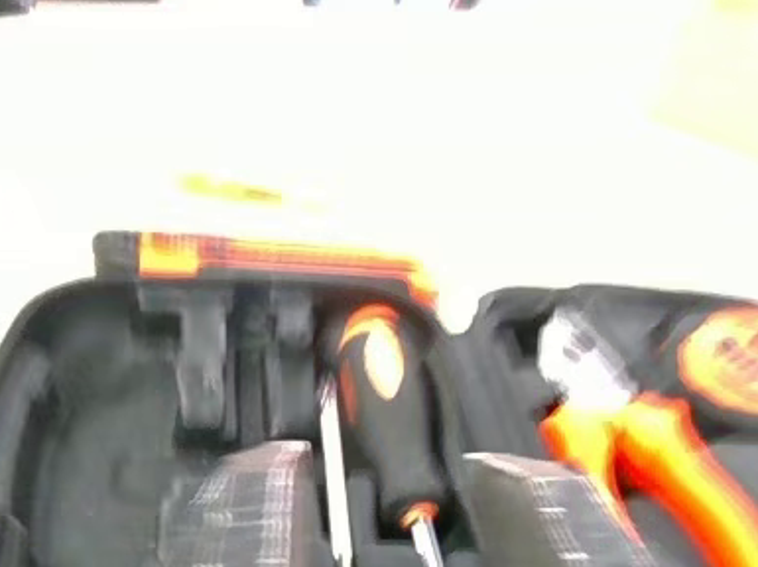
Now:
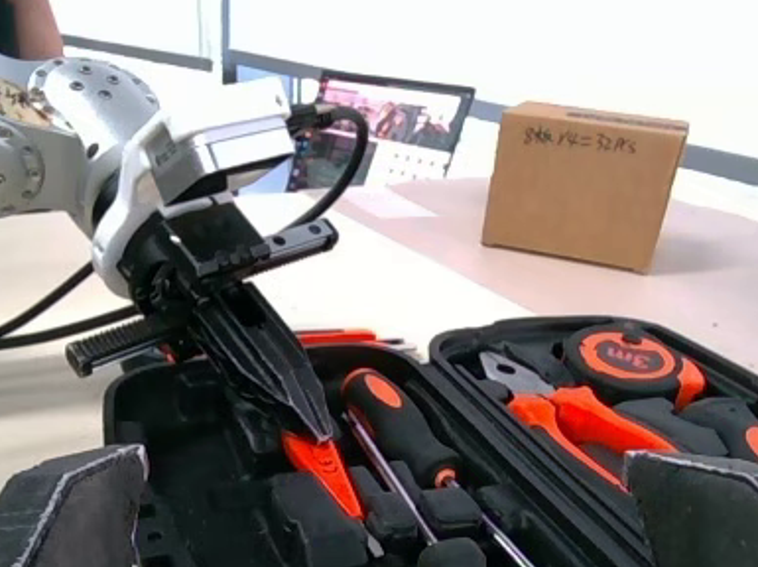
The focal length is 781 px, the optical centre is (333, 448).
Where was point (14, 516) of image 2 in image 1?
on the gripper
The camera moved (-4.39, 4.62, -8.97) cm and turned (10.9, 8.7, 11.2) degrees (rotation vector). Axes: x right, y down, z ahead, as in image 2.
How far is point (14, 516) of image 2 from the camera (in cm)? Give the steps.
Match in image 1: it moves with the camera, so can't triangulate
Estimated depth ≈ 7.1 cm
